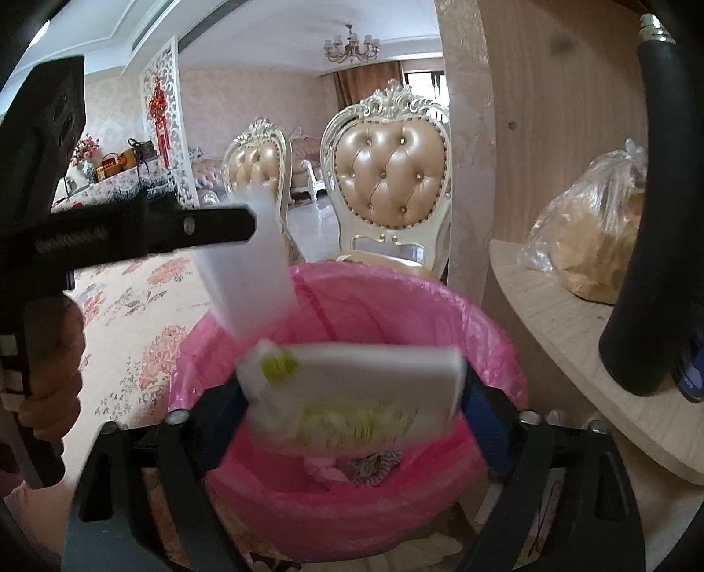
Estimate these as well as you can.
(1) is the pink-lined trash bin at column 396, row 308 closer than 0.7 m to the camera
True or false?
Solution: true
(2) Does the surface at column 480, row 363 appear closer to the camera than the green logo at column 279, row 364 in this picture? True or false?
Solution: false
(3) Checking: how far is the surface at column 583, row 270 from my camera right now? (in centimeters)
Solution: 16.4 cm
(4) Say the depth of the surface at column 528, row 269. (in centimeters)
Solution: 22.1 cm
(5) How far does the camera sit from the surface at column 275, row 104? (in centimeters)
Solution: 367.4 cm
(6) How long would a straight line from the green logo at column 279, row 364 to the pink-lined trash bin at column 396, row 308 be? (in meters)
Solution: 0.195 m
